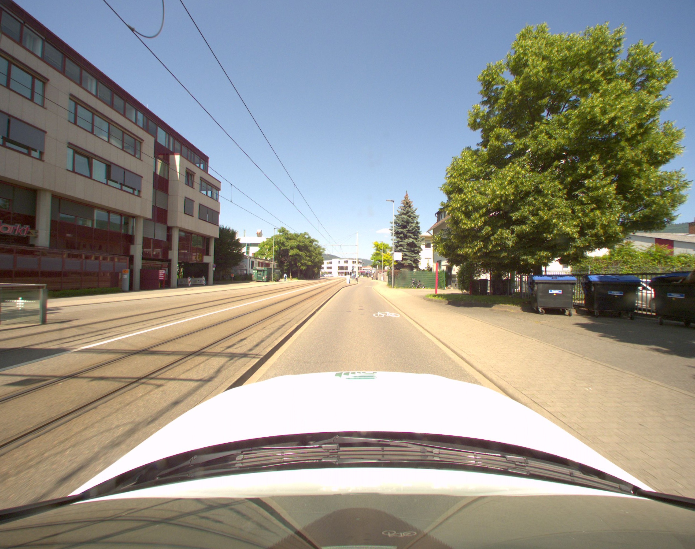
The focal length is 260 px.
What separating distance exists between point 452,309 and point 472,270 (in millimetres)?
7108

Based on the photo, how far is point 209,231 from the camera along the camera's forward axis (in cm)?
3619

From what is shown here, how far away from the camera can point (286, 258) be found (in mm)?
66713

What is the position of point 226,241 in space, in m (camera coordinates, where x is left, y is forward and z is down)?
(20.24, 41.68, -5.05)

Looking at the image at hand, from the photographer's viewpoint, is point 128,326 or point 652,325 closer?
point 128,326

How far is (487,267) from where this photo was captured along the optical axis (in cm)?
1635

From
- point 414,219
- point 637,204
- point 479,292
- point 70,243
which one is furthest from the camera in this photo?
point 414,219

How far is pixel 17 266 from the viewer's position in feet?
50.6

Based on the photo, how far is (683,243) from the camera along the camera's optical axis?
22114mm

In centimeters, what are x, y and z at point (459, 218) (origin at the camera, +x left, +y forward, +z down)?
(-401, 976, -202)

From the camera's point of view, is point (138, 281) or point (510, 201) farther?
point (138, 281)

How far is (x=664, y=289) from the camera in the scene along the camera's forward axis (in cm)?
742

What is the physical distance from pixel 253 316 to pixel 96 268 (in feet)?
66.8

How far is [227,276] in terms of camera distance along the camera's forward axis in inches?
1874

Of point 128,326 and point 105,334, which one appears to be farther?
point 128,326

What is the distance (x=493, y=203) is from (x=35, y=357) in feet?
39.1

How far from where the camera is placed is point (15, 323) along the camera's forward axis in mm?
7373

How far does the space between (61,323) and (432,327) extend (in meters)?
10.2

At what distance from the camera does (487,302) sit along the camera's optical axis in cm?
1201

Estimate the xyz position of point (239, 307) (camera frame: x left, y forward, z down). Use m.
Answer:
(4.70, 10.77, 1.40)

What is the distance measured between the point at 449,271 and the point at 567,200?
1922 centimetres

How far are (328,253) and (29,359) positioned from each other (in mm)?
49650

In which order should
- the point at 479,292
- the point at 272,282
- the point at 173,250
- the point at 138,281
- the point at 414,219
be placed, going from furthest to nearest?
the point at 272,282 → the point at 414,219 → the point at 173,250 → the point at 138,281 → the point at 479,292
